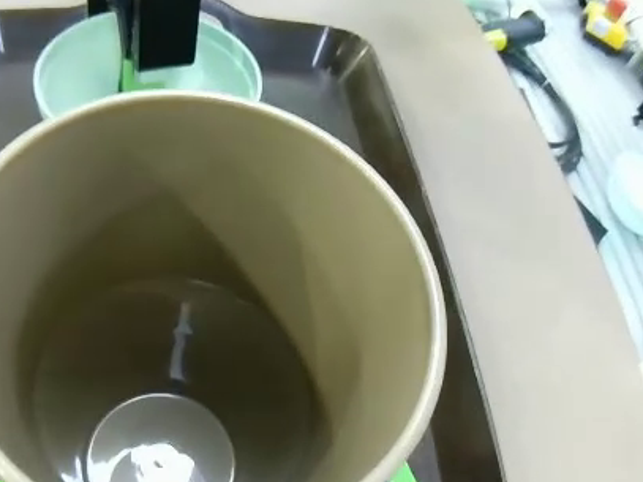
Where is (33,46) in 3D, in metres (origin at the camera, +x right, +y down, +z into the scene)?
(-0.185, -0.132, 0.331)

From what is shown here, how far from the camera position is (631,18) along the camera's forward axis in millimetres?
917

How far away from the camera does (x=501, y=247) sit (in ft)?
1.155

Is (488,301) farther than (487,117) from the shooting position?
No

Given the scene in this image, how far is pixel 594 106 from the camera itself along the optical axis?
2.585ft

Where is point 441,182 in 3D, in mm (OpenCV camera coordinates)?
(79, -38, 369)

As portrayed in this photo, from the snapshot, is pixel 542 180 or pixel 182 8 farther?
pixel 542 180

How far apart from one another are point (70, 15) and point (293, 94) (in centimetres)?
15.8

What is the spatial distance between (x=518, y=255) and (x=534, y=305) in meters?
0.036

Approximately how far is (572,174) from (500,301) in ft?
1.360

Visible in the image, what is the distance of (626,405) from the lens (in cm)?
31.2

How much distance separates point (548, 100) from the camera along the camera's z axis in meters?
0.750

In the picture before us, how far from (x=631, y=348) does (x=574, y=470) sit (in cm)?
10.5

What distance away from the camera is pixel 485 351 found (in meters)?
0.303

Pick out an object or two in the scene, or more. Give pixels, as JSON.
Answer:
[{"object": "cup", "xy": [188, 346]}]

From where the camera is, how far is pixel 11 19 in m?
0.319

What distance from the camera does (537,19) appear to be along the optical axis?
2.582 feet

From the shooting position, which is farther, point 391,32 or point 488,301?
point 391,32
